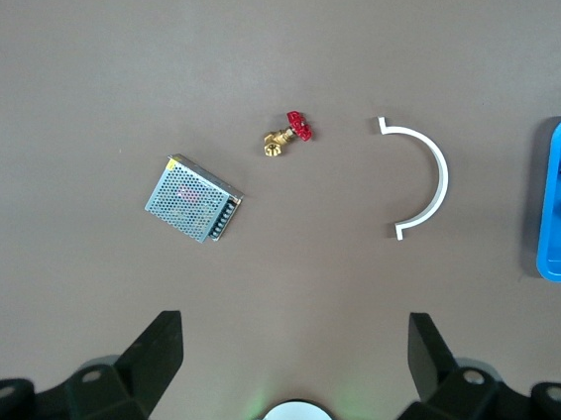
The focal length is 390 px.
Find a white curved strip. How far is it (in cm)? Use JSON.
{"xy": [442, 186], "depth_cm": 59.8}
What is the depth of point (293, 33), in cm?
58.3
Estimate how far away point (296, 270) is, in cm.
66.4
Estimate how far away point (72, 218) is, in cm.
66.7
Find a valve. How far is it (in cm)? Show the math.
Pixel: (299, 129)
Opposite edges: (265, 142), (305, 122)
Size in the image = sqrt((305 - 265)^2 + (142 - 122)^2) = 45 px
Real size: about 7.0 cm
Distance from the camera = focal length * real size / size in the image = 390 * 7.0 / 45 = 60.7 cm
